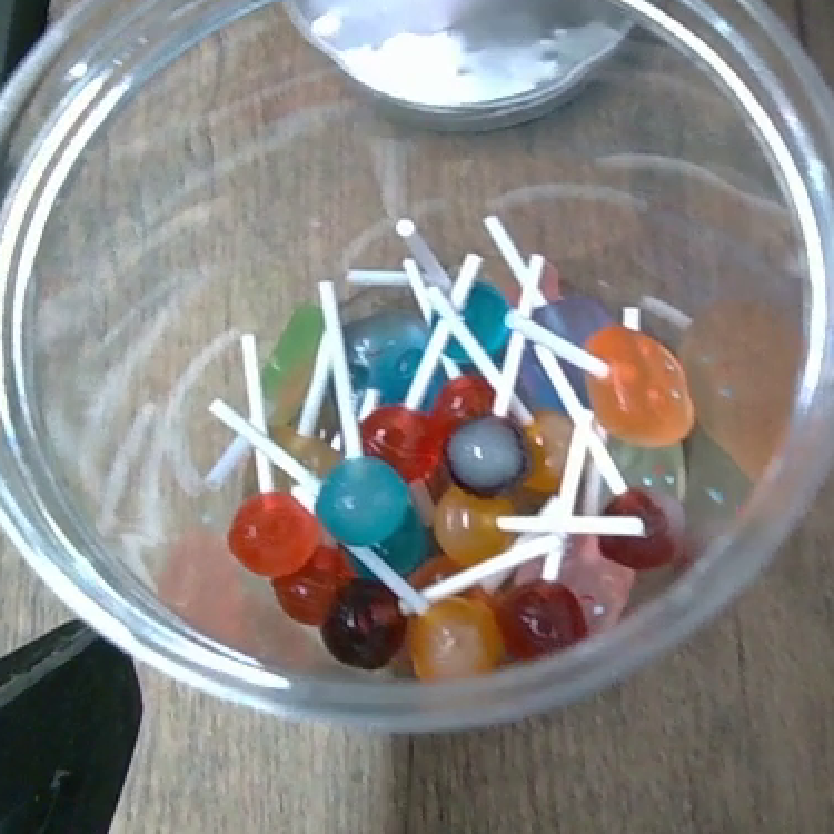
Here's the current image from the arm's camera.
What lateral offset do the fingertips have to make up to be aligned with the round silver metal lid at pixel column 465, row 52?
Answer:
15 millimeters left.
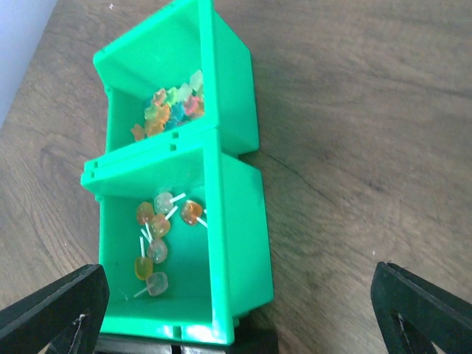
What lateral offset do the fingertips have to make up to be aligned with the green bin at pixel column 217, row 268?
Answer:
12 millimeters left.
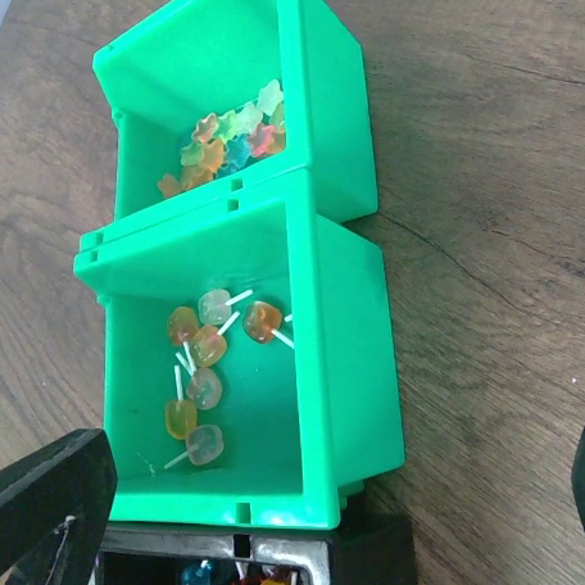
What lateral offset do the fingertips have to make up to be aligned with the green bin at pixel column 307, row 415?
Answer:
11 millimeters left.
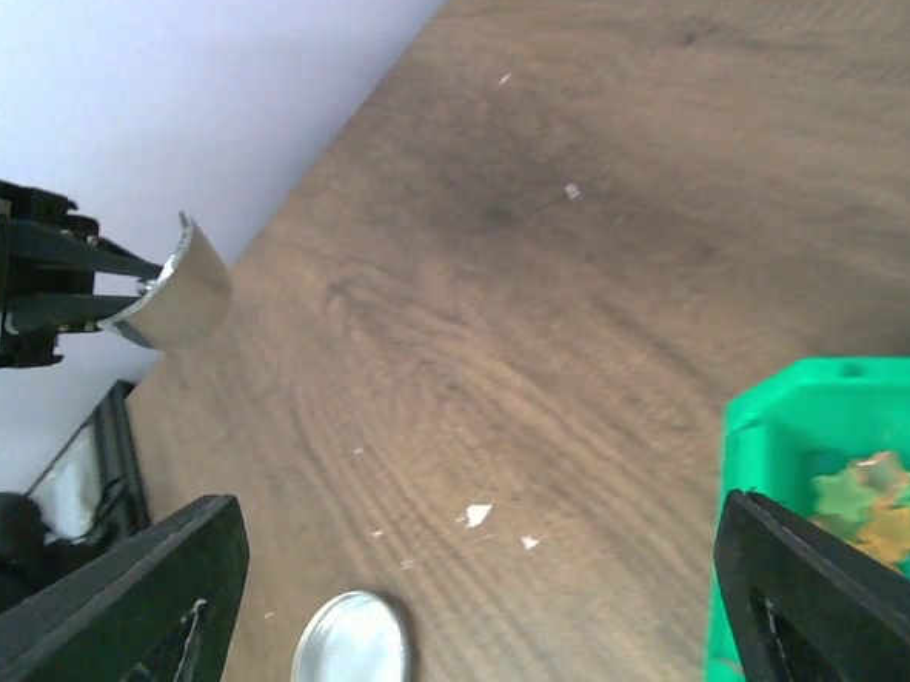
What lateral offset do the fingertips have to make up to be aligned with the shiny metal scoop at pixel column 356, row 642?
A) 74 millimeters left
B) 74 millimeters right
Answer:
A
